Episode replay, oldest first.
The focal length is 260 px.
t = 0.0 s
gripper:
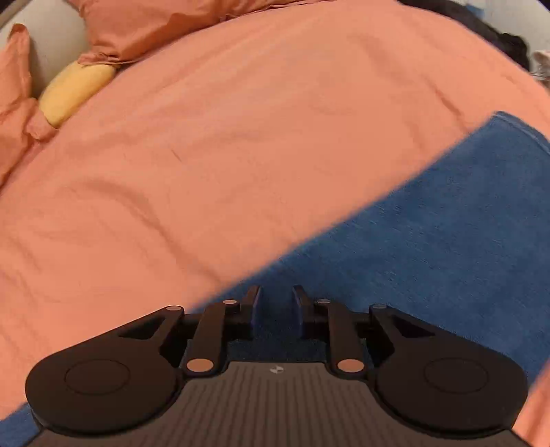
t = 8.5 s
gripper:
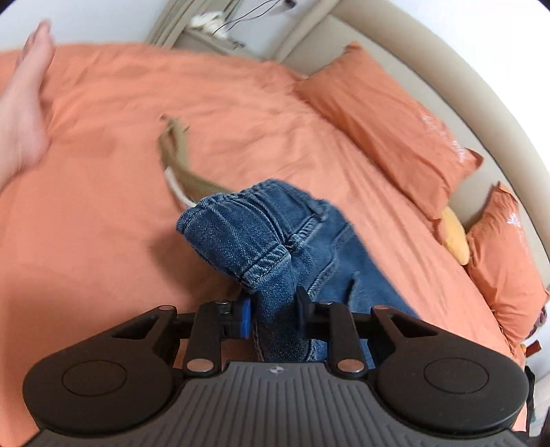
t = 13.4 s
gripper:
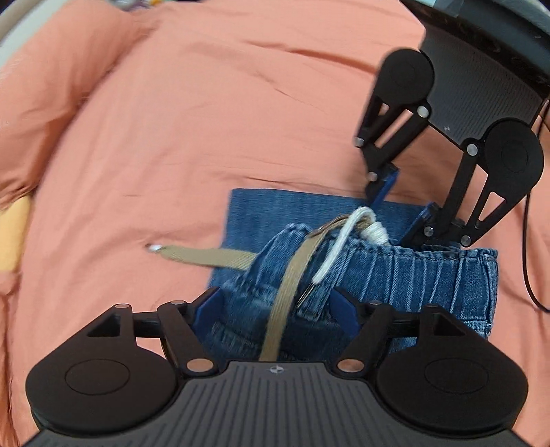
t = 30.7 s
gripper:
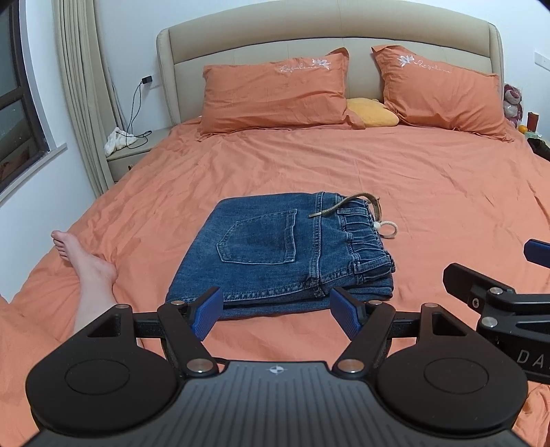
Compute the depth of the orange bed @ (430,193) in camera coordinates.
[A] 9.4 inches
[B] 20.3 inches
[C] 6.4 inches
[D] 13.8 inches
B
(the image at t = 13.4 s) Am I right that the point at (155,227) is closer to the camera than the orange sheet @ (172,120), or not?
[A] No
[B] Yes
B
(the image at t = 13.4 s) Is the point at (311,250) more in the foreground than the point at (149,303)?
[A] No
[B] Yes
B
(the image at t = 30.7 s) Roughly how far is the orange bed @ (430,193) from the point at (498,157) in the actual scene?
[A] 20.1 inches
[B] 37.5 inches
A
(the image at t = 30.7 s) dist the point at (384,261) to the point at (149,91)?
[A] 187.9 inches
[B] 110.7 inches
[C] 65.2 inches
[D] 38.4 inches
C
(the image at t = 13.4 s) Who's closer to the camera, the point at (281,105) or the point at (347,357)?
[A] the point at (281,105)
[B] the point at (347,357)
B
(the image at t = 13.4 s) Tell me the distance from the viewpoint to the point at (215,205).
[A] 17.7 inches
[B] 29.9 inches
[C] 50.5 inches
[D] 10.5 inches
D
